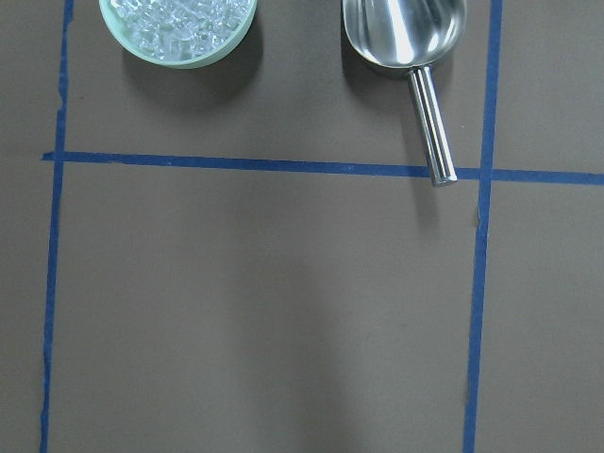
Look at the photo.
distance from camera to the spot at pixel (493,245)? It's about 381mm away.
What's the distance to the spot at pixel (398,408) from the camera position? 390mm, roughly.
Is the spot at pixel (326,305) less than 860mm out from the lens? Yes
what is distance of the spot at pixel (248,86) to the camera Around 404mm.
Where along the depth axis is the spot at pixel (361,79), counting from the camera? 393mm from the camera.
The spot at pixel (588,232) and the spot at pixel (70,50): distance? They're about 505mm apart.
